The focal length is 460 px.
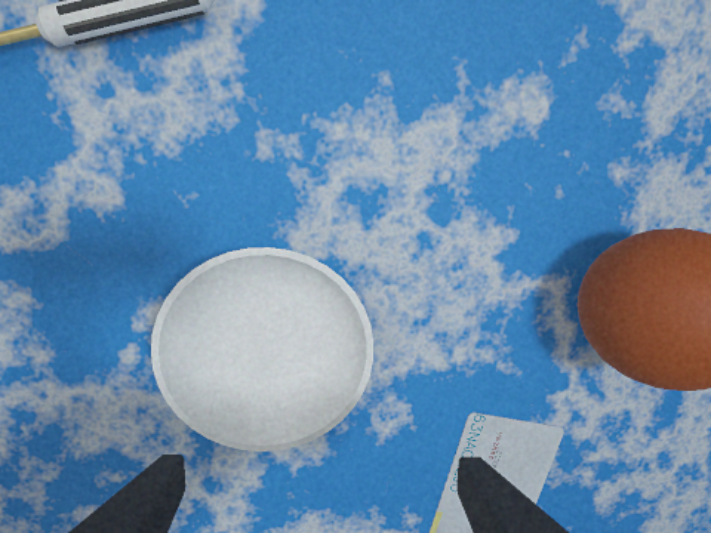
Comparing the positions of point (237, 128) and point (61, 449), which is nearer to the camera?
point (237, 128)

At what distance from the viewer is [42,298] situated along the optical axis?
195 millimetres

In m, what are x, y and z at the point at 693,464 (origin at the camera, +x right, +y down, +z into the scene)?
(0.187, 0.109, 0.270)

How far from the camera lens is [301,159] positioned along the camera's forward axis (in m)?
0.20

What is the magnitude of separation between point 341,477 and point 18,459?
160 mm

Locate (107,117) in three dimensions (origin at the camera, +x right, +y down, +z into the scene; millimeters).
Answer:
(-102, -61, 182)

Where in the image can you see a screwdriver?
(55, 27)

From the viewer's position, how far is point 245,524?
240 millimetres

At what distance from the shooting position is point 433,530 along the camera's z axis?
0.840 ft

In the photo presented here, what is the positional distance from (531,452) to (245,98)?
0.23m

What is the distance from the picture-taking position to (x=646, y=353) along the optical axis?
0.18 m

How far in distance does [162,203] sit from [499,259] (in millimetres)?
156

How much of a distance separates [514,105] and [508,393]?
0.458 feet

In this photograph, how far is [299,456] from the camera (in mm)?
234

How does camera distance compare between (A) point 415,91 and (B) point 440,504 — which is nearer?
(A) point 415,91

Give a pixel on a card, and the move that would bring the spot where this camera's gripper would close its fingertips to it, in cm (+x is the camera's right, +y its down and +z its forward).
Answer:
(505, 452), offset (8.8, 4.1, 12.3)

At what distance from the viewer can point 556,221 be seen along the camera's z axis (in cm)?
22.2

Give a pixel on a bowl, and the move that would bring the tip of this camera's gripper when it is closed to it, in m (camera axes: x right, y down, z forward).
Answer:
(262, 350), offset (-0.034, -0.018, 0.086)

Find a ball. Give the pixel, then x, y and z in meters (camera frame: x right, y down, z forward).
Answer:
[679, 310], at (0.115, 0.015, 0.173)

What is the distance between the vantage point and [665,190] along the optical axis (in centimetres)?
22.6
